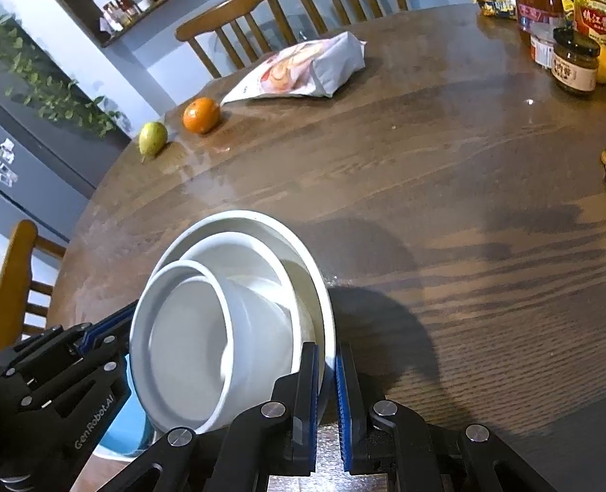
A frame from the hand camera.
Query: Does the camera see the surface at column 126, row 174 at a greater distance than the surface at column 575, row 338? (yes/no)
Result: yes
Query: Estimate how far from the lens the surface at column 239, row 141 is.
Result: 38.0 centimetres
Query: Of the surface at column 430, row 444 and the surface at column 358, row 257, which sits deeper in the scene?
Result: the surface at column 358, row 257
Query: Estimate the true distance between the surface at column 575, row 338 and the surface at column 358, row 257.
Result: 16.7 centimetres
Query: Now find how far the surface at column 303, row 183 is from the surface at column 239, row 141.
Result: 15.3 centimetres
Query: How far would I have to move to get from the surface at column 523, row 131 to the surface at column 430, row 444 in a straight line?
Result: 28.2 centimetres
